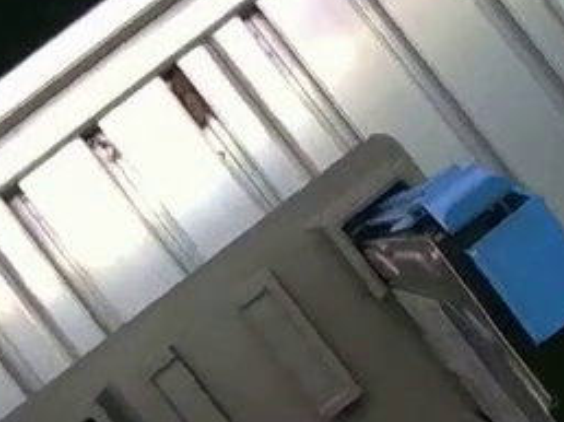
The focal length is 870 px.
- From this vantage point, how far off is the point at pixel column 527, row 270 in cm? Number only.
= 18.8
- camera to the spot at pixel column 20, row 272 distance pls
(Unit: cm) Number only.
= 34.3
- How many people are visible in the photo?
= There are no people visible in the photo.
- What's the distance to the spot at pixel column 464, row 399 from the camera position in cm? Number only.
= 33.7
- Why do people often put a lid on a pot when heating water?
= A lid keeps heat in, so the water boils sooner.
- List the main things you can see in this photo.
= Ribbed pale wall, grey slotted panel, blue part
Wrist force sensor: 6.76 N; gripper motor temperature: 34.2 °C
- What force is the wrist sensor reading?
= The wrist force sensor reads 6.76 N.
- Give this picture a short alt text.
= Tilted close-up of a blue part in a grey panel
